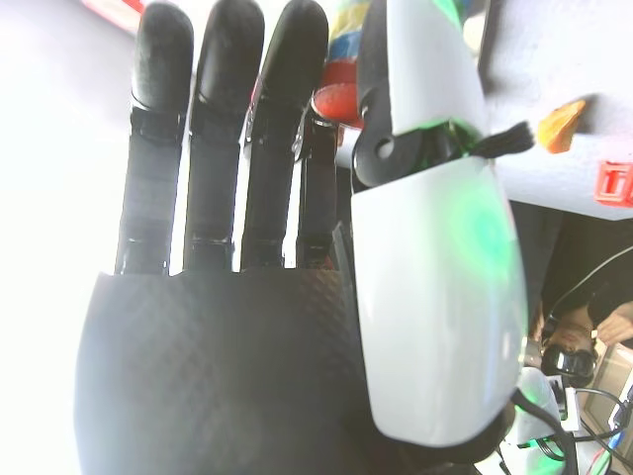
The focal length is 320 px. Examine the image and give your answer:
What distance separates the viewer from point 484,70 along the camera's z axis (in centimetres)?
20.3

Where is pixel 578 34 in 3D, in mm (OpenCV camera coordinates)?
(129, -106, 148)

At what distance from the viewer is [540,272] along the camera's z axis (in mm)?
972

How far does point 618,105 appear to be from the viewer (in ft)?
0.66

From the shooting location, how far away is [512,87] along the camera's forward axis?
0.704 ft

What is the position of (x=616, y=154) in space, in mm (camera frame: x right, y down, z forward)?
(285, -88, 286)

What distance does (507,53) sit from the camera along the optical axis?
0.18m

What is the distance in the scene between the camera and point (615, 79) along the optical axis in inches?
6.93

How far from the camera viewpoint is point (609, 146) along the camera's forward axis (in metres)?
0.27

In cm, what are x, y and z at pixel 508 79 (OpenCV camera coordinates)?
(12.8, -11.3, 20.6)

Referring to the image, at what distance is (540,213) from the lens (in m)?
0.96

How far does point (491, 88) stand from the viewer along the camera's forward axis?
0.733 feet
